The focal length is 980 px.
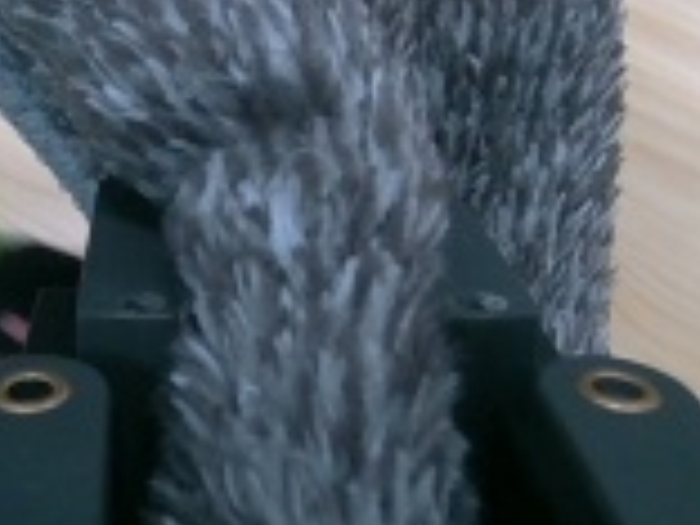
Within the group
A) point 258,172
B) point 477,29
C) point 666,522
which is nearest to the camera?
point 666,522

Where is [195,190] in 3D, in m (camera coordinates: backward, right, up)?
(-0.086, -0.014, 0.006)

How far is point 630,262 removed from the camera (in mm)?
294

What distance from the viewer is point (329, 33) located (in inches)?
3.59

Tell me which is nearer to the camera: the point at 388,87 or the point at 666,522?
the point at 666,522

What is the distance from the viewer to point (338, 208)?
0.276 feet

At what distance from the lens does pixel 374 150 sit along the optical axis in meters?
0.087

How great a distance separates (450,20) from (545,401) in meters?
0.066

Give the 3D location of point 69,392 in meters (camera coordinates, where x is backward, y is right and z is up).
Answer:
(-0.072, -0.021, -0.010)

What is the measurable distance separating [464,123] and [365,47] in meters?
0.038

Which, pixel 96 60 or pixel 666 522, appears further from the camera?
pixel 96 60

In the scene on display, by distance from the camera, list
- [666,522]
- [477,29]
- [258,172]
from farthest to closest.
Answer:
[477,29]
[258,172]
[666,522]

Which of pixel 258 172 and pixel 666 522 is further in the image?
pixel 258 172

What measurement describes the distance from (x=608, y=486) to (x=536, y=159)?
0.070 meters

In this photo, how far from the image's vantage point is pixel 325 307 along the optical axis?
8.0 cm

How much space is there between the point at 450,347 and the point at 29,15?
5.3 centimetres

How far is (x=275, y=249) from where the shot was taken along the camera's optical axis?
0.269 ft

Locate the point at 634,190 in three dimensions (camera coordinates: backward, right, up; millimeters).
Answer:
(-305, 82, 22)

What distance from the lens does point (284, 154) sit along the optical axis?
86mm

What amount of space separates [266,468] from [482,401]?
19mm

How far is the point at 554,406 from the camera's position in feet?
0.246

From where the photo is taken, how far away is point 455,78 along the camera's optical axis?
128 millimetres
